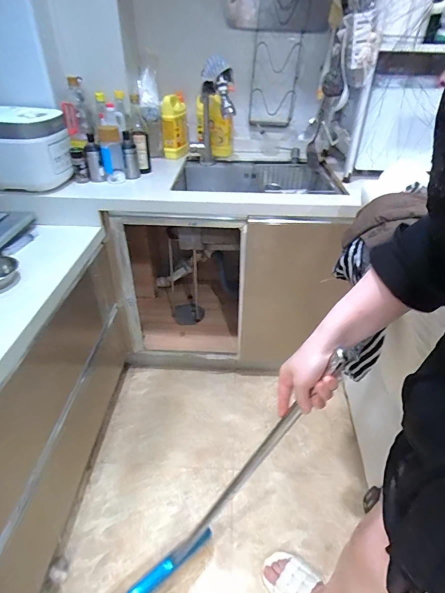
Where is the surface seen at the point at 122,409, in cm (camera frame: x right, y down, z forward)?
(-40.4, 45.6, 139.5)

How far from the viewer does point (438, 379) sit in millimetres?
276

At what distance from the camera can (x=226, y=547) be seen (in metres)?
1.037

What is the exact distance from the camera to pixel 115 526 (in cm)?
107.2

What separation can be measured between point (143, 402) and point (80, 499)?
1.326 ft

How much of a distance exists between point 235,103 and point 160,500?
1.543m

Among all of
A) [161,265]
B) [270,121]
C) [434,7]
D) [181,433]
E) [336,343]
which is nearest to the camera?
[336,343]

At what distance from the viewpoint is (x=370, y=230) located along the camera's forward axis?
661 millimetres

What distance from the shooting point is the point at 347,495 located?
1.159 m

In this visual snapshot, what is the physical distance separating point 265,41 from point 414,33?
1.799 feet

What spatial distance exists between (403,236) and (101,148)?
1002 millimetres

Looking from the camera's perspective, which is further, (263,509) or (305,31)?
(305,31)

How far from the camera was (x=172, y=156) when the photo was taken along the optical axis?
56.53 inches

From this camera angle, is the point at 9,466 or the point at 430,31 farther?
the point at 9,466

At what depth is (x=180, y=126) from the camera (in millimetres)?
1431

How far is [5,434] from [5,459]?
0.325 ft

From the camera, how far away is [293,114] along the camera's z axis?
145.3 cm

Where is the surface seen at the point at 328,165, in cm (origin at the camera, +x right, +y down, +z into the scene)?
(44.3, -54.7, 144.4)

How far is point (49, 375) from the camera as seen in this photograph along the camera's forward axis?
1549mm

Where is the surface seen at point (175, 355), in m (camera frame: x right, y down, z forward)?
(-0.205, 0.258, 1.505)

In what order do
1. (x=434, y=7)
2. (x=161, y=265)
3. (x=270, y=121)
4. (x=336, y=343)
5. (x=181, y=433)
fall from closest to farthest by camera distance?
(x=336, y=343) → (x=434, y=7) → (x=181, y=433) → (x=270, y=121) → (x=161, y=265)

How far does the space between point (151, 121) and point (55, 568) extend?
1508 mm

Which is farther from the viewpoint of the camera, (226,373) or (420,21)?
(226,373)
